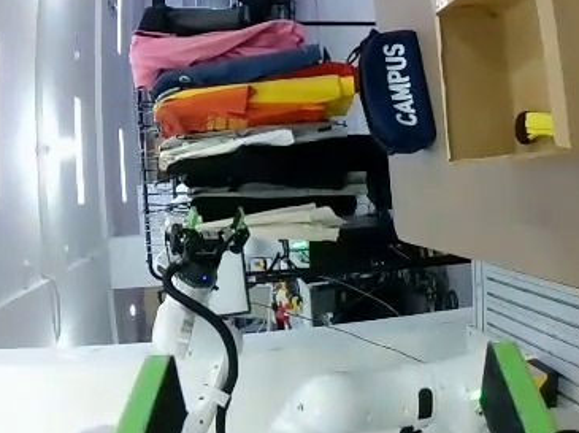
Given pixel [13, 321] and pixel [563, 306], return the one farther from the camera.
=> pixel [13, 321]
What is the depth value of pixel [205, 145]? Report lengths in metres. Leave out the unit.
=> 2.05
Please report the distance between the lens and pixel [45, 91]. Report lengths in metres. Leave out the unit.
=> 4.23
